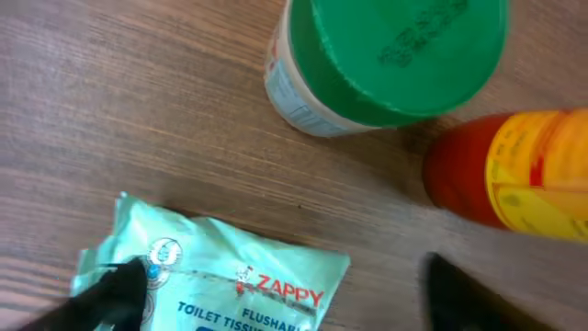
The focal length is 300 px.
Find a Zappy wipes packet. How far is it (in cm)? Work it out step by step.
Pixel: (240, 281)
Edges: (88, 249), (323, 315)
Apparent span = √((323 − 88)² + (315 − 249)²) = 244 px
Physical span ≈ 11.5 cm
Distance from the camera = focal length × physical span ÷ apparent span = 300 × 11.5 ÷ 244 = 14.1 cm
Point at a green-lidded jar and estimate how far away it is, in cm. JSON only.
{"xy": [378, 62], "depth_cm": 8.6}
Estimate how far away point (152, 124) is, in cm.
14.8
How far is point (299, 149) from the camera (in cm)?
16.6
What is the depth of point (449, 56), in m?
0.091
